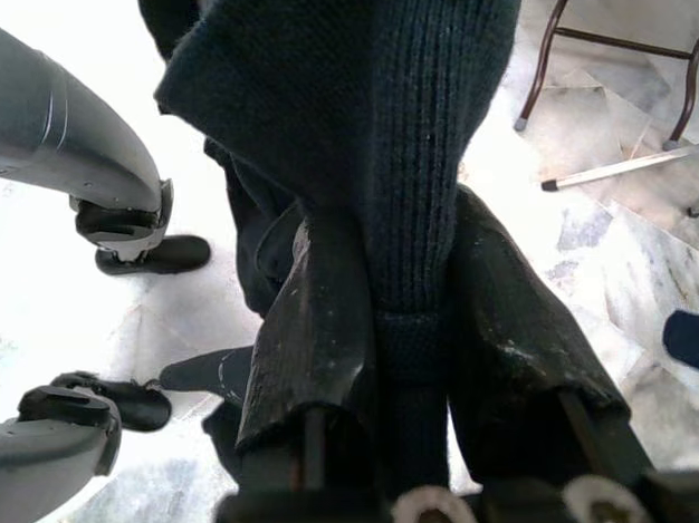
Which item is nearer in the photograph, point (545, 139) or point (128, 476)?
point (128, 476)

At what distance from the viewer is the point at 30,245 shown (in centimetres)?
76.7

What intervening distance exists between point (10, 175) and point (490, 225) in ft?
1.14

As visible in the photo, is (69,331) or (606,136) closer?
(69,331)

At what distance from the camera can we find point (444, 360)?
0.07 m

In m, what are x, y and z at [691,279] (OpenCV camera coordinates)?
(0.810, 0.042, 1.065)

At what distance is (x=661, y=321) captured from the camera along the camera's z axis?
1.02 metres

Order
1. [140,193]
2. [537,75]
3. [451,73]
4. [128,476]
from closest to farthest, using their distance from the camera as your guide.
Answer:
[451,73], [140,193], [128,476], [537,75]

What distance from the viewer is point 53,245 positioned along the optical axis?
774 mm

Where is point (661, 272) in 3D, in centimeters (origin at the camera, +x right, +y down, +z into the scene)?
(72.8, 2.6, 105.0)

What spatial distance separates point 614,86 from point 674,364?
2.270 feet

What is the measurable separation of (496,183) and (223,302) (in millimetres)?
635

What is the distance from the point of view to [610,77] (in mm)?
1144

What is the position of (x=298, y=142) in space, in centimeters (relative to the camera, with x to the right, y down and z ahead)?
(-0.9, -2.0, 7.6)

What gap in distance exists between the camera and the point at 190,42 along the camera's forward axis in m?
0.07

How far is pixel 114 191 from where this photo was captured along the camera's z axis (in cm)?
38.7

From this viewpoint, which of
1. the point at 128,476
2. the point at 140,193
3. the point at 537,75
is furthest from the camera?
the point at 537,75

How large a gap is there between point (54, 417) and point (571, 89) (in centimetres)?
121.4

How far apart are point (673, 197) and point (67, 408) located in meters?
1.30

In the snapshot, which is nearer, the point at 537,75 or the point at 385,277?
the point at 385,277

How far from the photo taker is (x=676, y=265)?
106.2cm

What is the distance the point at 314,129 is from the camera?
7.4 centimetres

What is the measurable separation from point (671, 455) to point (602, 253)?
0.45m
